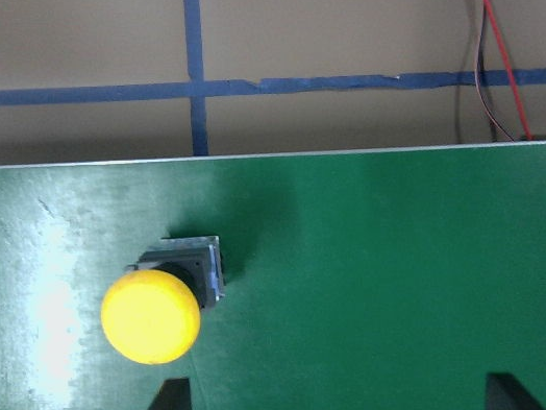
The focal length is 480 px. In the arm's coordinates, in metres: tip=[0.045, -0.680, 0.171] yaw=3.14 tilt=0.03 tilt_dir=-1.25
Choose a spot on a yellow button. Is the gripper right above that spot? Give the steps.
Yellow button: at (149, 312)
Going straight down, the gripper lands at: (323, 304)
Offset right in the picture ≈ -0.074 m
Offset up in the picture ≈ 0.014 m
Picture right, in the arm's axes = (cos(yaw), sin(yaw)) = (cos(3.14), sin(3.14)) = (-1.000, 0.002)
Picture up, in the arm's axes = (-sin(yaw), cos(yaw)) = (-0.002, -1.000)
Move = offset right × picture right + offset up × picture up = -0.074 × (-1.000, 0.002) + 0.014 × (-0.002, -1.000) = (0.074, -0.014) m
New position = tip + move = (0.045, -0.680) + (0.074, -0.014) = (0.119, -0.694) m
Distance to move = √(0.074² + (-0.014)²) = 0.075 m
Lined up (within 0.02 m)? 0.075 ≥ 0.02, so no
